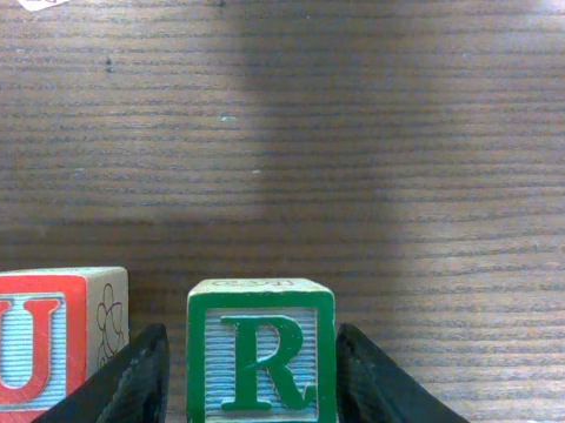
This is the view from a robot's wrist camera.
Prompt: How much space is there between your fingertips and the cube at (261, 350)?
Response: 20 mm

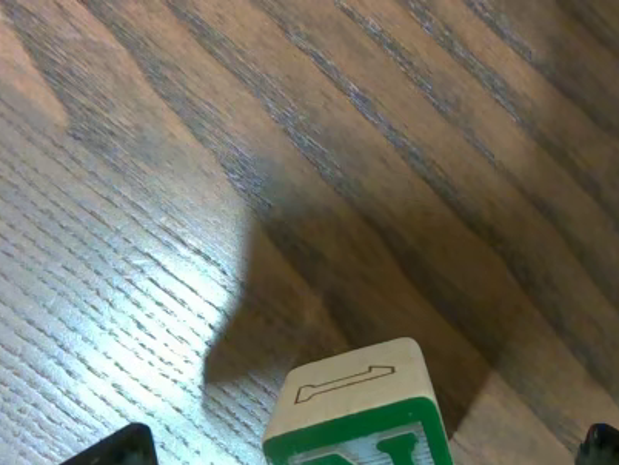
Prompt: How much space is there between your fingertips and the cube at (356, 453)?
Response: 15 mm

